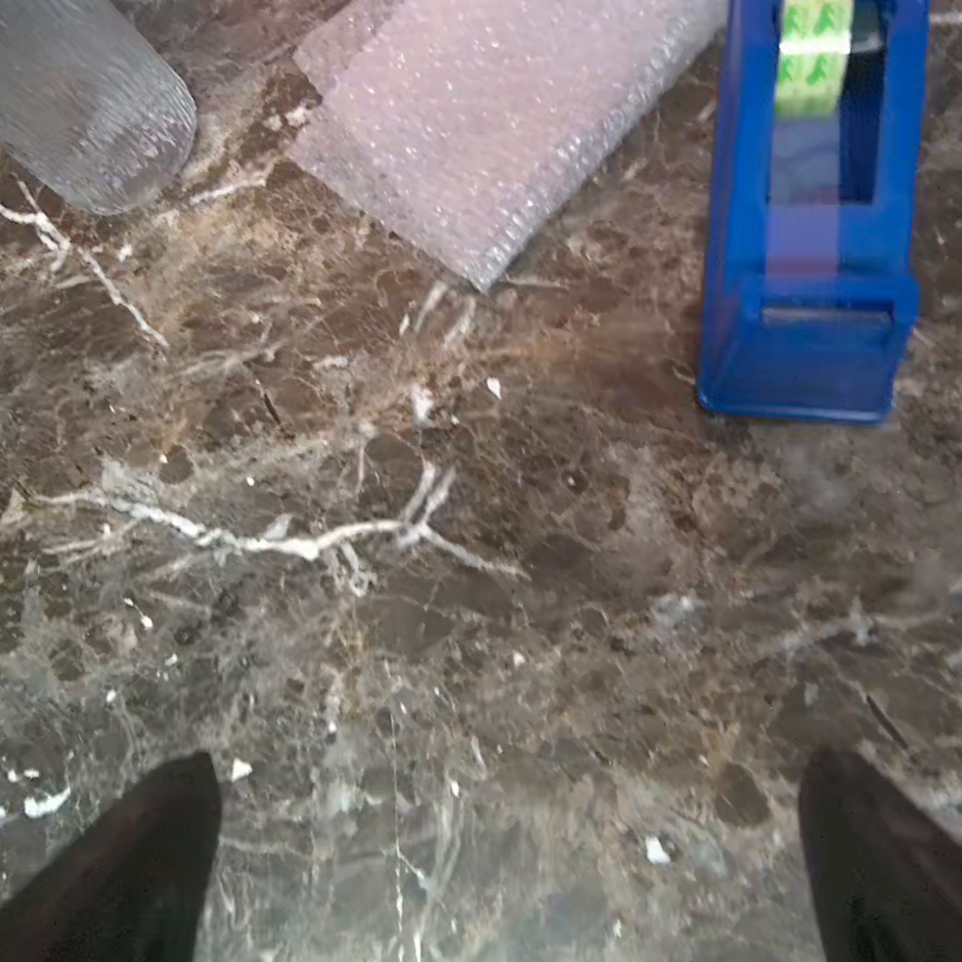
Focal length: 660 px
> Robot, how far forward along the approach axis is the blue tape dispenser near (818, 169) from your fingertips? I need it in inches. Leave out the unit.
5.7
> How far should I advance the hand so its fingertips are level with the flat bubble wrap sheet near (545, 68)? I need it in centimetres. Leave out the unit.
26.5
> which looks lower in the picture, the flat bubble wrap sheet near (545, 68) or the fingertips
the fingertips
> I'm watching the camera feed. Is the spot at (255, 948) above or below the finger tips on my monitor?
below
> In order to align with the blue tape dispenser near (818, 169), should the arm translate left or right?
right
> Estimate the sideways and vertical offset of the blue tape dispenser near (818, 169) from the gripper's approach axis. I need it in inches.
3.7 to the right and 2.4 up
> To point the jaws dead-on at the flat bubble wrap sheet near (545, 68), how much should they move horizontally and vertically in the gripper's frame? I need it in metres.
0.018 to the right and 0.085 up
